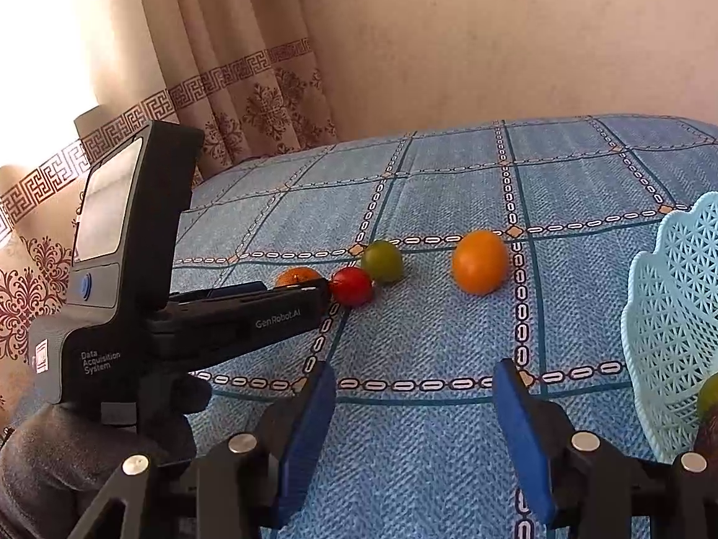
> For this image, determine the depth of the green fruit at x=381, y=260. Roughly is fine.
about 257 millimeters
> The green fruit at x=381, y=260 — how wide is it in reality? Roughly is fine.
about 27 millimeters
